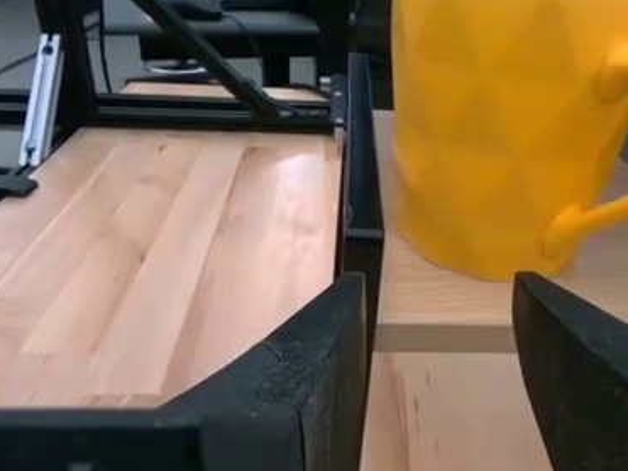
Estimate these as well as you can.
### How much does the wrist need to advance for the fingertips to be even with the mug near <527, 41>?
approx. 2.1 inches

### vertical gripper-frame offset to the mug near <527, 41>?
1.7 inches up

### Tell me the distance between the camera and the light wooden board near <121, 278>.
approx. 16.1 inches

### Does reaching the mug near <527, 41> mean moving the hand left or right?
right

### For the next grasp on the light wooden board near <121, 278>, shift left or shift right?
left

